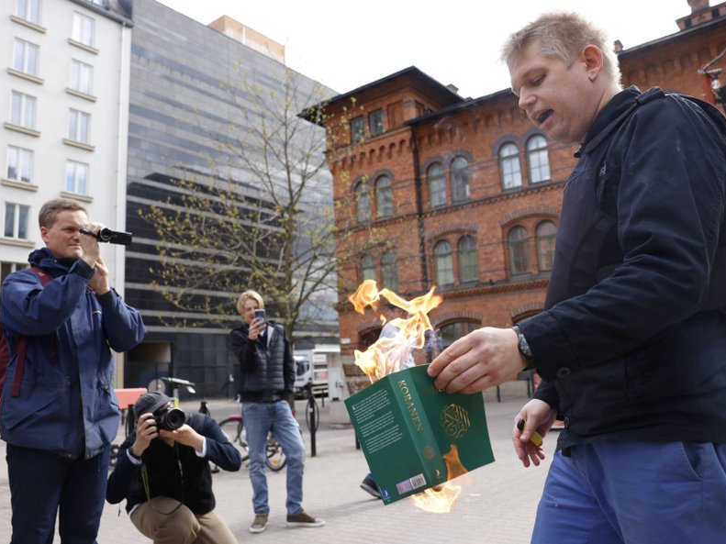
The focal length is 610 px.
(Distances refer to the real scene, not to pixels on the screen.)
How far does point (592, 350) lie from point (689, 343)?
279 millimetres

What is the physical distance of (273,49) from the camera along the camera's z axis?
6476cm

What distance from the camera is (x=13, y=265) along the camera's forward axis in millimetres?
31702

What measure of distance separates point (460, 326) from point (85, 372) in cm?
2530

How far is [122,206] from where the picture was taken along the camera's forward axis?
36.6m

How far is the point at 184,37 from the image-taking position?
46.2m

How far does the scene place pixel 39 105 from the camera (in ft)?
109

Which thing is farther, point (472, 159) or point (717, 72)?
point (472, 159)

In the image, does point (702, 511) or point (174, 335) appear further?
point (174, 335)

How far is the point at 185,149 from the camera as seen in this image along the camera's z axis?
44.6 metres

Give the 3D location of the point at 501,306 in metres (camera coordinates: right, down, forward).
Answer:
(5.94, 1.50, 26.34)

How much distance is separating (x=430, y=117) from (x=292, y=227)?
1173 cm

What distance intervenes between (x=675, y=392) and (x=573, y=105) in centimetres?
89

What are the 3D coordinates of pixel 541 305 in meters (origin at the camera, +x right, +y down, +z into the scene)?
(7.18, 1.33, 24.79)

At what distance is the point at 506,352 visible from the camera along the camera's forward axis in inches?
58.1

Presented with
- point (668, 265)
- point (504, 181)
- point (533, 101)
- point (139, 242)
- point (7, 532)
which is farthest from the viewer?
point (139, 242)

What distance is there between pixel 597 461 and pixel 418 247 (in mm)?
26928

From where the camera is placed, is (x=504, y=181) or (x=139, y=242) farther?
(x=139, y=242)

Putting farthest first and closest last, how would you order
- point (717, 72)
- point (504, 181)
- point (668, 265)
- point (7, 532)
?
point (504, 181), point (717, 72), point (7, 532), point (668, 265)

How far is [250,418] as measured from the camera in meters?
6.60

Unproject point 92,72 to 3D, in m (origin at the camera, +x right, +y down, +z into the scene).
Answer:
(-15.96, -11.74, 36.10)

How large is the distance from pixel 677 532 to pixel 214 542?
3283 mm

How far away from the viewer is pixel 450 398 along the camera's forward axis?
1737 millimetres
